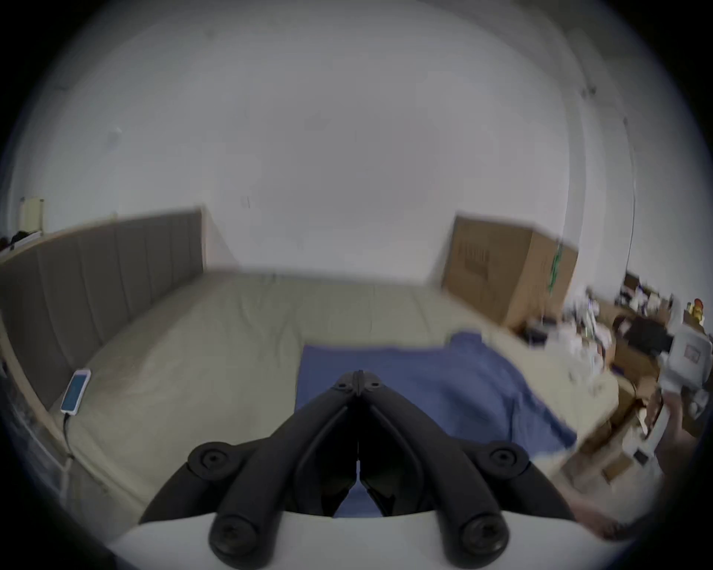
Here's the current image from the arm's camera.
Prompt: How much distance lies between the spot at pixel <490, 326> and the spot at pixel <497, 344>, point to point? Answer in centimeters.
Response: 16.9 cm

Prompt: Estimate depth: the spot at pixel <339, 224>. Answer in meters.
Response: 1.138 m

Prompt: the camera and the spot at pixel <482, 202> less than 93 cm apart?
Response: No

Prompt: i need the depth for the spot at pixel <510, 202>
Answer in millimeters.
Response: 1229 mm

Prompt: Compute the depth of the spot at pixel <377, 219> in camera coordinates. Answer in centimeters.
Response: 116.0 cm

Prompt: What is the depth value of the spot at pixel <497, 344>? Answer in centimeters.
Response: 69.1 cm

